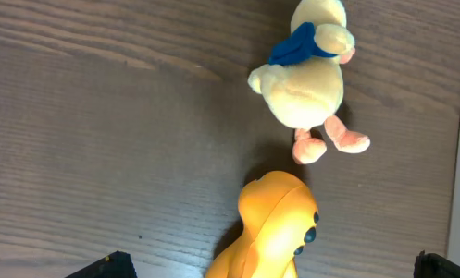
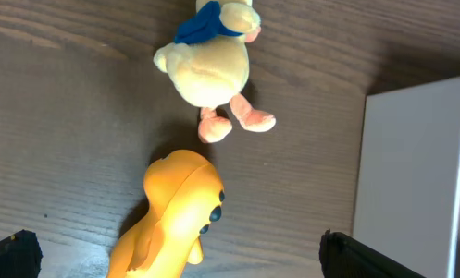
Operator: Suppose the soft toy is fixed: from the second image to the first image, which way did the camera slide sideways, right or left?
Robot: Left.
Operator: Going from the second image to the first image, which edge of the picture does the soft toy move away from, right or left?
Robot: Left.
